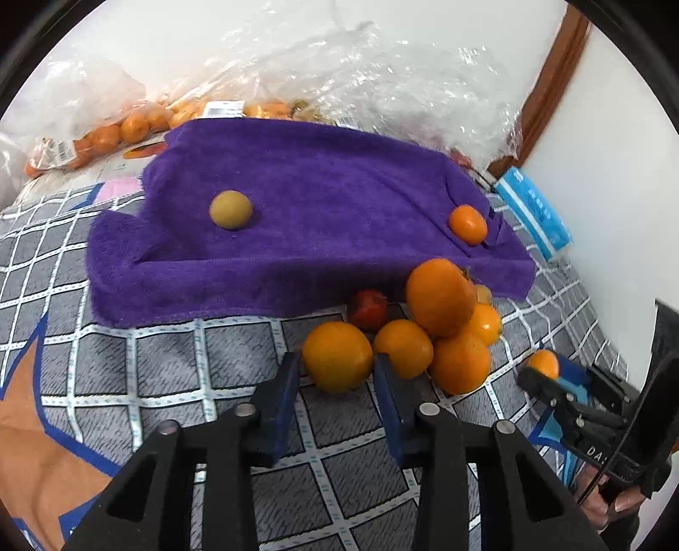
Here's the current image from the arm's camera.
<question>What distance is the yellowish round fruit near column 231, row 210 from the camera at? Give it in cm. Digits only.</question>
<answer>15.0</answer>
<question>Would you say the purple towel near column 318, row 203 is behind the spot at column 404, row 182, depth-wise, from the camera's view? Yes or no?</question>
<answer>no</answer>
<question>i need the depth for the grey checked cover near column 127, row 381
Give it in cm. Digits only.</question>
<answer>9.3</answer>
